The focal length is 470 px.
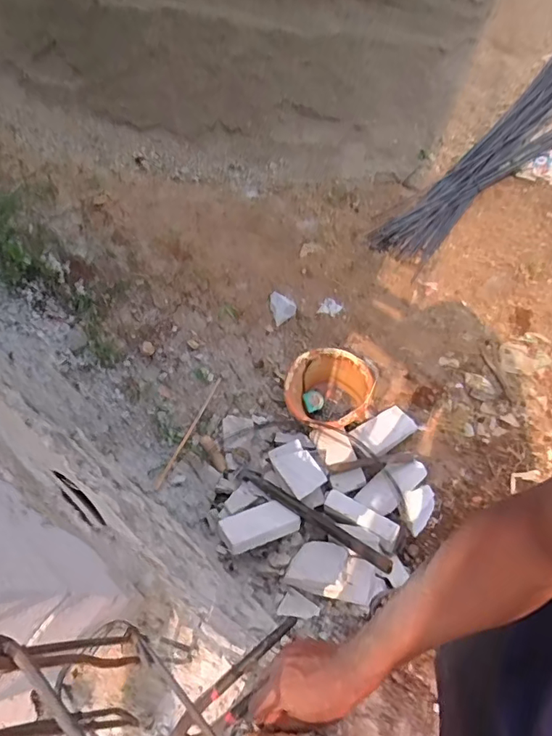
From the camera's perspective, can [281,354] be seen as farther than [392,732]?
Yes

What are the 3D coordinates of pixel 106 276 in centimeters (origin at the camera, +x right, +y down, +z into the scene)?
(-65.0, -35.2, 180.8)

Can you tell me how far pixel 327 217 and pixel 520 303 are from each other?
0.800m

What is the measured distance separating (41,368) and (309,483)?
940mm

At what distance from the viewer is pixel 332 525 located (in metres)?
1.219

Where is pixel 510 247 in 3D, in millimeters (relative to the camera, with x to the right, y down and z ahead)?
(898, -464, 1804)

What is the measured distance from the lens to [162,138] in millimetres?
2177

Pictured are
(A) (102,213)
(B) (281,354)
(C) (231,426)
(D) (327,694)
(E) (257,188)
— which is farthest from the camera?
(E) (257,188)

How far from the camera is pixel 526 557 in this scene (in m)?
0.389

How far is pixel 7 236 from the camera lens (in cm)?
188.9

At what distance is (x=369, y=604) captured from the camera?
3.924 feet

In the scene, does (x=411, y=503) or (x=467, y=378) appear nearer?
(x=411, y=503)

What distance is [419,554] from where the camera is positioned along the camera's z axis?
1307 millimetres

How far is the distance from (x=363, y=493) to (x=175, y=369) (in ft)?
2.534

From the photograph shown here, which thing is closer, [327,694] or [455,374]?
[327,694]

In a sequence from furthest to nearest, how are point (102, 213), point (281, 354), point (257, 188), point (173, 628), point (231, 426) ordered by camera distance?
point (257, 188) > point (102, 213) > point (281, 354) > point (231, 426) > point (173, 628)

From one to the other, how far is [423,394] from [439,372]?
0.094 meters

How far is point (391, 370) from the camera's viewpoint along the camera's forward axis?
159.7cm

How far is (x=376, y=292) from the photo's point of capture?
1.732 metres

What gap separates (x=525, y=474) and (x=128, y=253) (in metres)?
1.578

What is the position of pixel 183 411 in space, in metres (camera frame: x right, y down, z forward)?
(-0.306, 0.144, 1.577)

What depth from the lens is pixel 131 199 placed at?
6.439 ft

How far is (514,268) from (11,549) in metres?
1.762
